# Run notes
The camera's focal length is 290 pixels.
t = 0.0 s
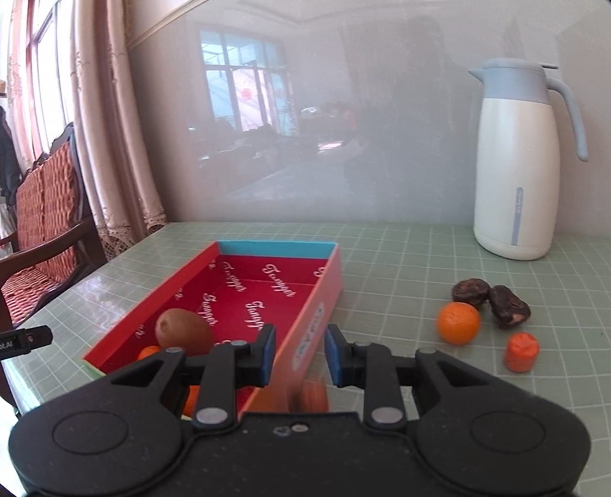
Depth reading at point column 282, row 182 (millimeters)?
578 millimetres
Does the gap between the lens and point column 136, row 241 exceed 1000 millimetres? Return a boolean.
false
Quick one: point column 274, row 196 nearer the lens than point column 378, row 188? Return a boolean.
false
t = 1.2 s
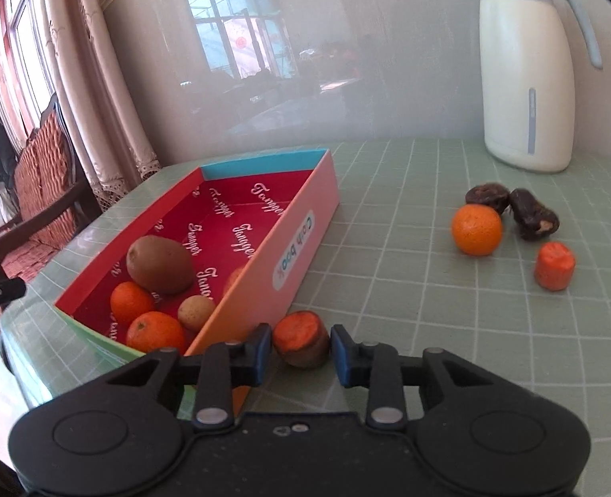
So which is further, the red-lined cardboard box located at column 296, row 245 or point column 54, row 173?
point column 54, row 173
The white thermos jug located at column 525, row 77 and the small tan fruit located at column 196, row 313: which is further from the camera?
the white thermos jug
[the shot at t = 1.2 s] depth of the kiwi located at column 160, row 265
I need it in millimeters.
204 millimetres
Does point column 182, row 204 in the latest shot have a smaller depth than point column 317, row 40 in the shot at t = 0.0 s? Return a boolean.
true
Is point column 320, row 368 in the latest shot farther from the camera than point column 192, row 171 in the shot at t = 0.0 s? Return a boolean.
false
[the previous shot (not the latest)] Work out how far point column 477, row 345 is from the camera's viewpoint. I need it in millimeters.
222 millimetres
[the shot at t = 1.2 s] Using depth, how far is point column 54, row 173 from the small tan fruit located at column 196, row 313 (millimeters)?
982 millimetres
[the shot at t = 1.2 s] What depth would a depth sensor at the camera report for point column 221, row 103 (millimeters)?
538 millimetres
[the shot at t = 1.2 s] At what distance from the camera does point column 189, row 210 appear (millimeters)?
317 millimetres
